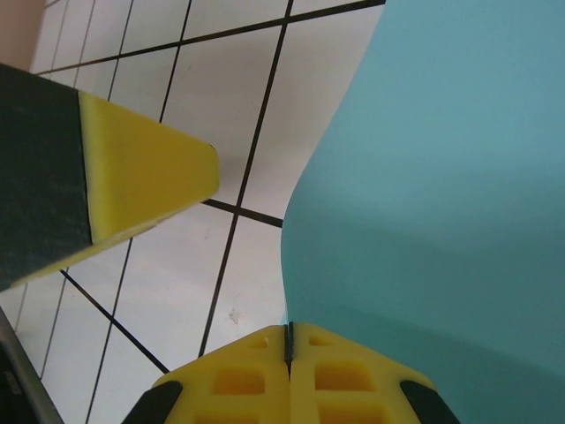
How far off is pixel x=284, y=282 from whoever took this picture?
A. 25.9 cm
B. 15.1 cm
B

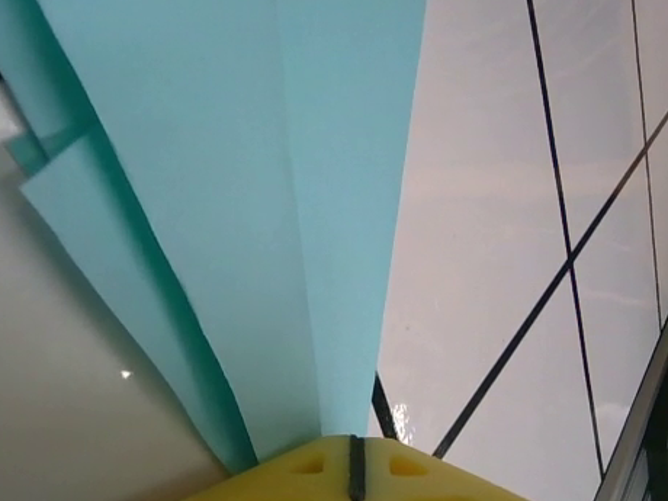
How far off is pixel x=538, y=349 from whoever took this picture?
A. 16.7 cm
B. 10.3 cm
A

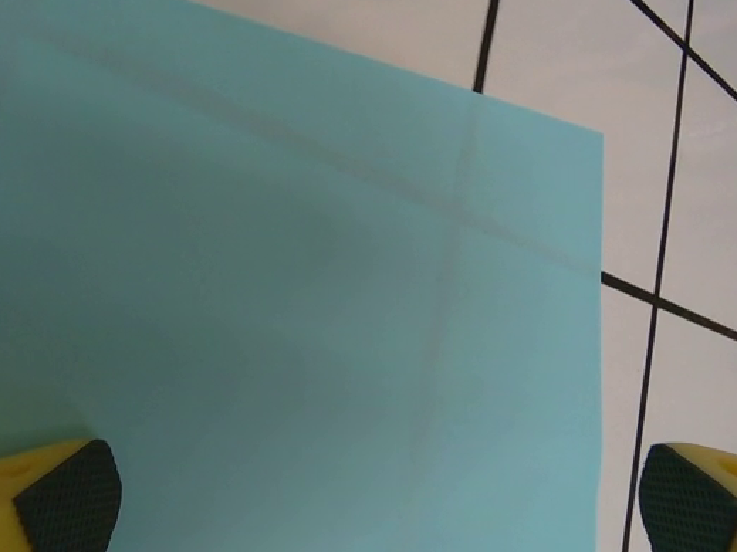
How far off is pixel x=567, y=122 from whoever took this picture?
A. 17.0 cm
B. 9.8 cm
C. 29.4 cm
A

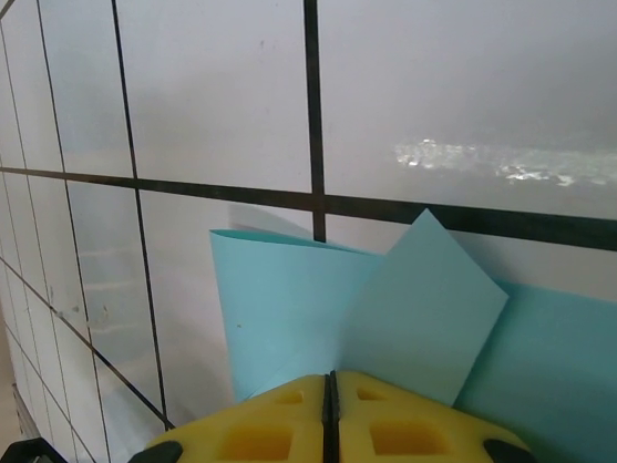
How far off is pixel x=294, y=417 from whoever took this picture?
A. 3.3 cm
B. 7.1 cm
B

